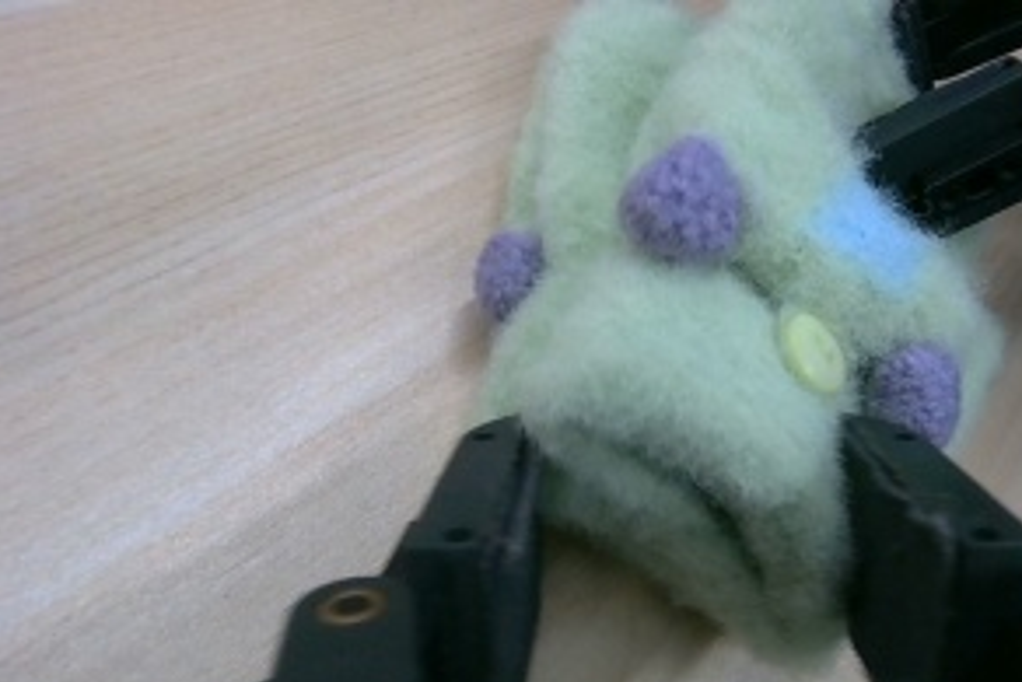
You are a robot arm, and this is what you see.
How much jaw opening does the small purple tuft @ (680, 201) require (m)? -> It's about 0.016 meters across.
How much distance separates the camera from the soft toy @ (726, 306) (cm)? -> 10.3 centimeters or so.
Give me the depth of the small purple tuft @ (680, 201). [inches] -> It's about 3.8 inches away.
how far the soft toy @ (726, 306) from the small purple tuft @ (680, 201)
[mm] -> About 15 millimeters.
